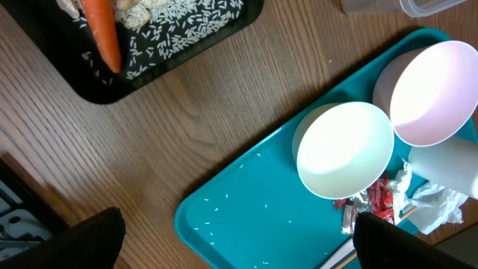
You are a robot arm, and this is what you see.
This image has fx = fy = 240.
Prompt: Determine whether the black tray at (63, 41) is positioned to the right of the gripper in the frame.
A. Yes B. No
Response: B

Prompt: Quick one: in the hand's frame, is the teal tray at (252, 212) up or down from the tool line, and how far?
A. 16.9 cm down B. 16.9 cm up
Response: A

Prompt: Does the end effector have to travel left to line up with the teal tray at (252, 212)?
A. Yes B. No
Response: B

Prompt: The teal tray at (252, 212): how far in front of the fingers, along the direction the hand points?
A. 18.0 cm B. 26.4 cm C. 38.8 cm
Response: A

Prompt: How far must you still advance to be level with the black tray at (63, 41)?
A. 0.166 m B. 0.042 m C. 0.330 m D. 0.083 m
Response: A

